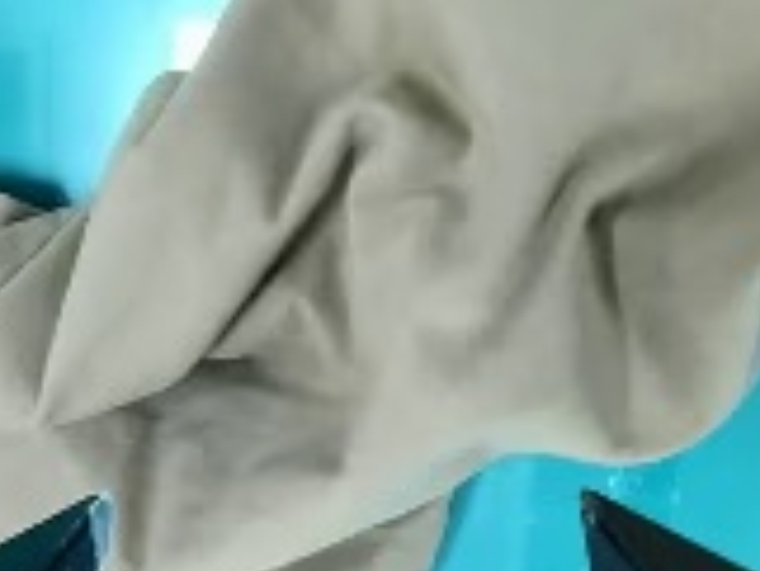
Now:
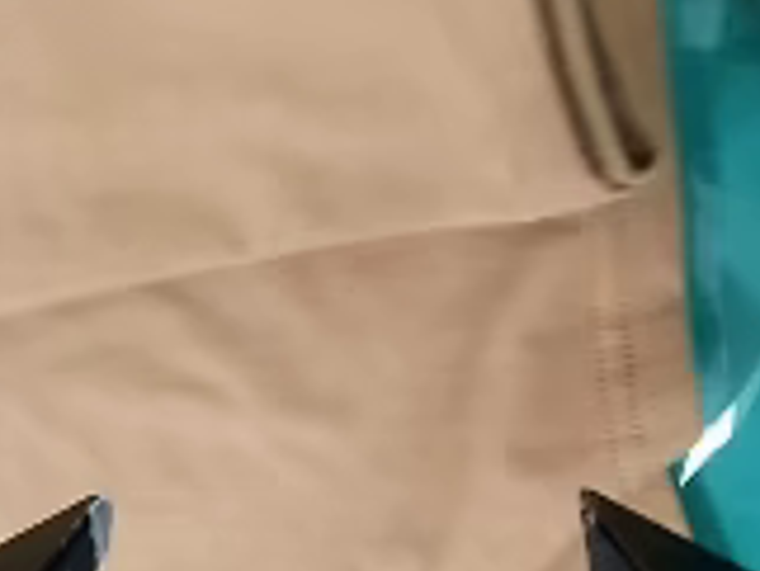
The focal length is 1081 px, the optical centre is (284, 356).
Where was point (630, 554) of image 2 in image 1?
on the gripper
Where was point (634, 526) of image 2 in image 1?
on the gripper
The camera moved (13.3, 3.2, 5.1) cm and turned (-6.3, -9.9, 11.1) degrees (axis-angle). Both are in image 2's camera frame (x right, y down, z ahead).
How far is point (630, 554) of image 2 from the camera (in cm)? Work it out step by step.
Match in image 1: it moves with the camera, so can't triangulate
Depth ≈ 14.4 cm
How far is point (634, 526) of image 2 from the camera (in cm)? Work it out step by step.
Match in image 1: it moves with the camera, so can't triangulate
Depth ≈ 15.1 cm
